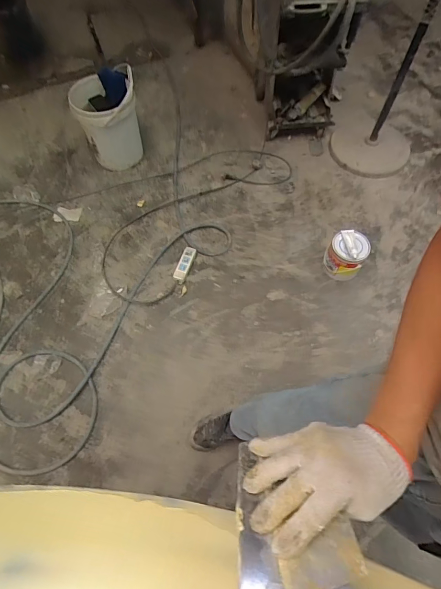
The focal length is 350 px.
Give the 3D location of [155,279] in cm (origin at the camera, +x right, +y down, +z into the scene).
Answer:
(-27.8, -6.3, 149.8)

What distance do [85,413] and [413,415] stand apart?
1.192 m

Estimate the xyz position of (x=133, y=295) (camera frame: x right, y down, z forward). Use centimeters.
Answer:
(-36.4, 0.5, 145.3)

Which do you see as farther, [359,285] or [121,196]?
[121,196]

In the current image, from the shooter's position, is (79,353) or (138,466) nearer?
(138,466)

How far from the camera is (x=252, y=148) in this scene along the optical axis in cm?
178.1

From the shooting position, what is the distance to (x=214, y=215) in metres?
1.638

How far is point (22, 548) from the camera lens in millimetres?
324

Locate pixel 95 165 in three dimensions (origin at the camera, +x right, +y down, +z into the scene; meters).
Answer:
(-0.606, -0.625, 1.696)

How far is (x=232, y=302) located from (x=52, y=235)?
86.6cm

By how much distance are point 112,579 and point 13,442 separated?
1.142 meters

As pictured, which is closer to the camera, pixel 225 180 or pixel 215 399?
pixel 215 399

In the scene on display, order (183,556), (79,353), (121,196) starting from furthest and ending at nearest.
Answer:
(121,196) > (79,353) > (183,556)

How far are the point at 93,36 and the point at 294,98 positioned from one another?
123.2cm

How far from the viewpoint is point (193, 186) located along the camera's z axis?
1.666 metres

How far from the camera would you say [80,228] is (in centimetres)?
157.8

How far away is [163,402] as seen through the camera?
1293mm

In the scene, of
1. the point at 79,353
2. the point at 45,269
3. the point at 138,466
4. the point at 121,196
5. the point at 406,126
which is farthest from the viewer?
the point at 406,126

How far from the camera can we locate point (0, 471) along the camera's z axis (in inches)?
46.28

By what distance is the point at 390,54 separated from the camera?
6.897 feet

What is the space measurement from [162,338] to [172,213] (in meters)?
0.592

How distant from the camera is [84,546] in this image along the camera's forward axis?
330 millimetres

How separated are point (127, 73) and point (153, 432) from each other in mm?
1469
